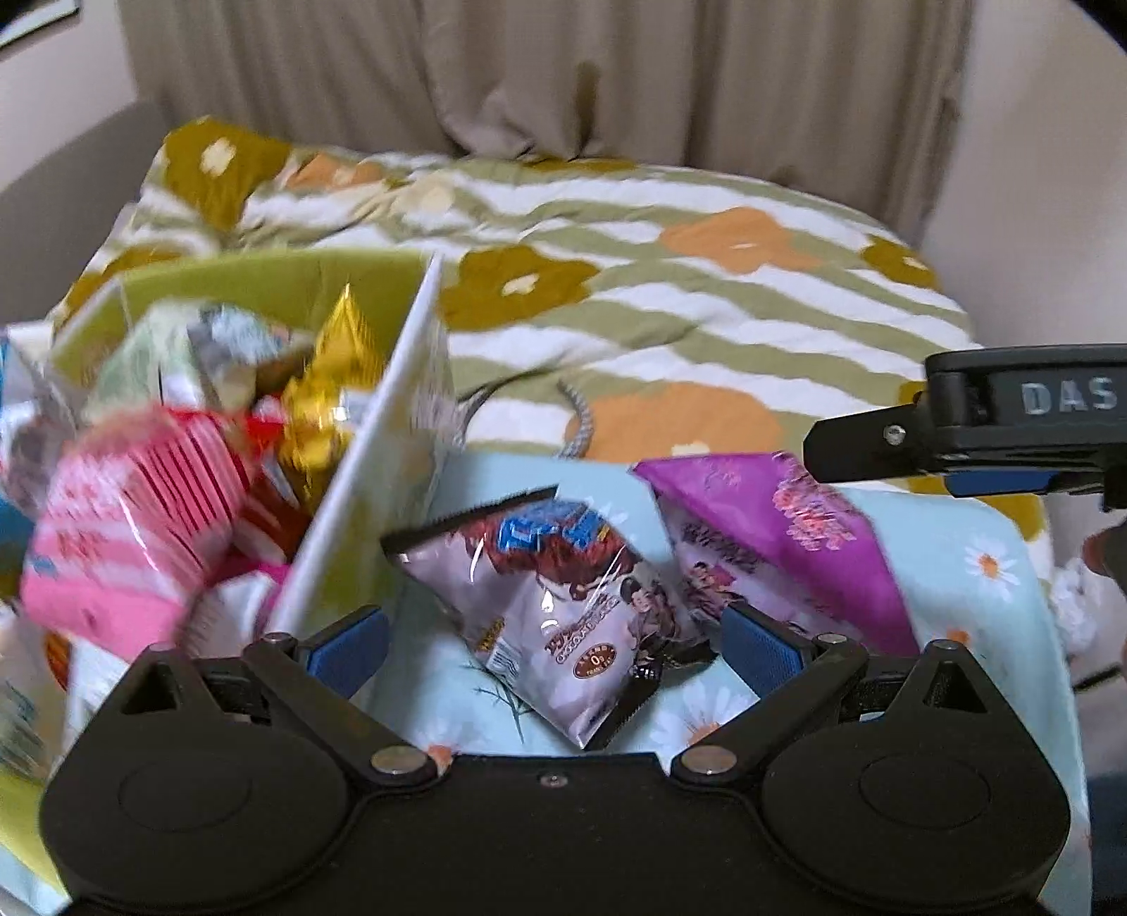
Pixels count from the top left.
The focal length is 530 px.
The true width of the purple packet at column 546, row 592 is 10.2 centimeters.
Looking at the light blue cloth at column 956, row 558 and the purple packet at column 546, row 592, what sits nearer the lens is the purple packet.
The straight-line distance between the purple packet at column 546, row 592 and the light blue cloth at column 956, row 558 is 28.2 centimeters.
